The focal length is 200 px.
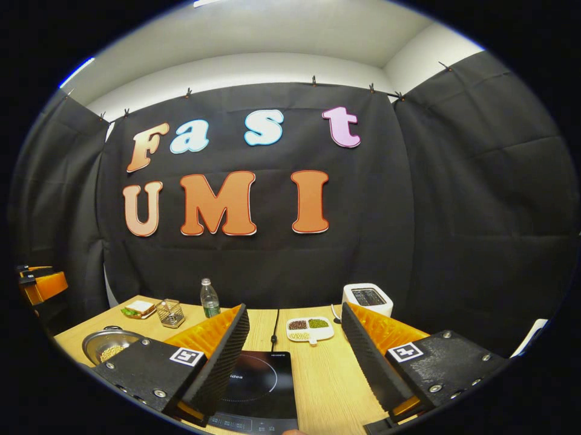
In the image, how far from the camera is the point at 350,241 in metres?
0.912

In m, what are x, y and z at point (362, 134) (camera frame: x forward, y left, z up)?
(0.953, -0.407, 0.536)

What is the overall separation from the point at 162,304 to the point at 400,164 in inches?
53.91

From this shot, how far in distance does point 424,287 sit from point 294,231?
777mm

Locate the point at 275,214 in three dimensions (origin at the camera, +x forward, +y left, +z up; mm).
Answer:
(905, 72, 18)

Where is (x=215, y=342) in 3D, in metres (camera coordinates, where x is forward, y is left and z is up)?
(0.086, 0.045, -0.084)

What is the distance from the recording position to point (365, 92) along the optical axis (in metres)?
0.985

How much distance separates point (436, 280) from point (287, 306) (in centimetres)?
78.2

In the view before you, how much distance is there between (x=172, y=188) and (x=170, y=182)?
4.3 cm

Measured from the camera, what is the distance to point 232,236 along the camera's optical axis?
0.884 meters

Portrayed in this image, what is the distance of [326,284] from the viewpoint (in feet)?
2.938

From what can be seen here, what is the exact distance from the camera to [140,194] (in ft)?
2.773

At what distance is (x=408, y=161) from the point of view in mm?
941

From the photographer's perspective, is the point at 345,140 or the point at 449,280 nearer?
the point at 449,280

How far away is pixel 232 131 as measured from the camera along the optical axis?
0.909m

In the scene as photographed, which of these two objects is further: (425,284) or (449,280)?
(425,284)

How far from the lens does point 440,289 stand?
0.688m

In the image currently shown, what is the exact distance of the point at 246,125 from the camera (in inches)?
36.15

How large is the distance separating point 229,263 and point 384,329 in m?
0.875

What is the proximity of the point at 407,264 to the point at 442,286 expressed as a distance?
0.849 feet
